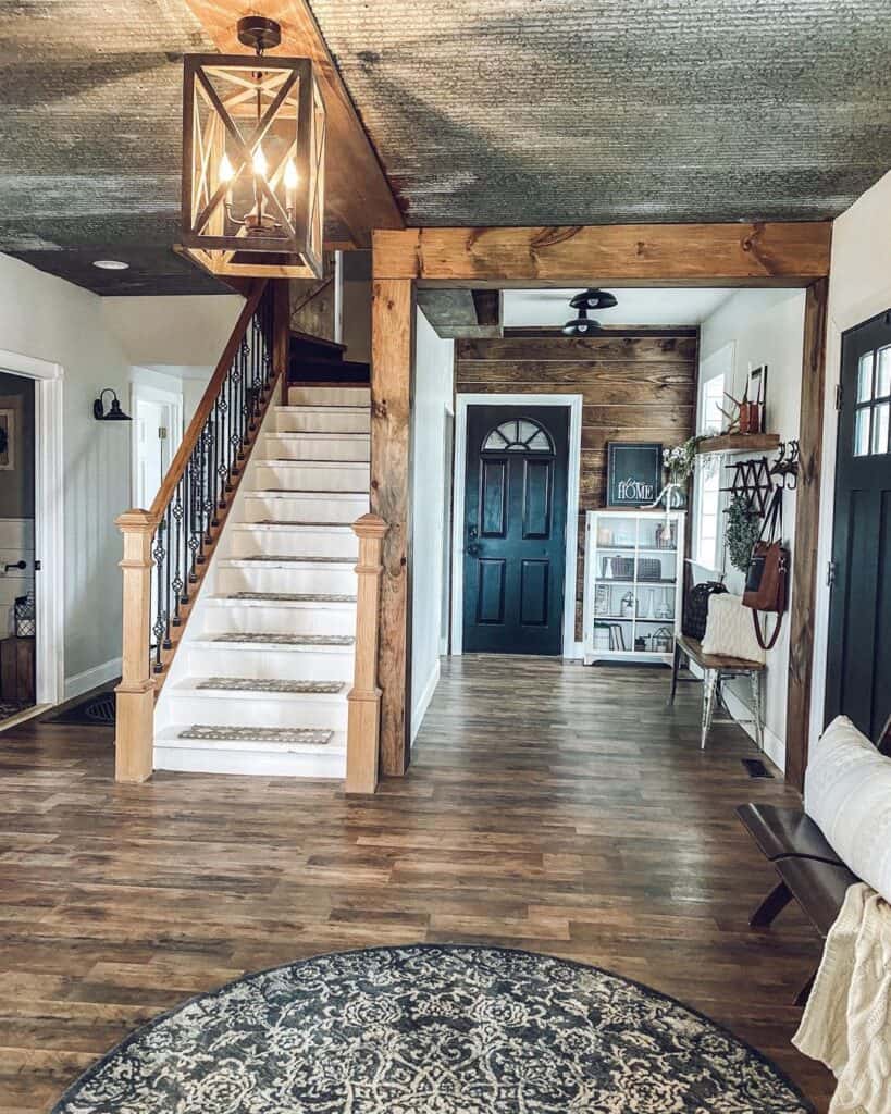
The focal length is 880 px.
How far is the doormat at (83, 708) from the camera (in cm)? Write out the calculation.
Endpoints: (48, 720), (114, 722)
Real size ≈ 39.1 cm
Apparent size = √((114 − 48)² + (722 − 720)²) = 66 px
Depth = focal length × real size / apparent size = 880 × 39.1 / 66 = 521.3 cm
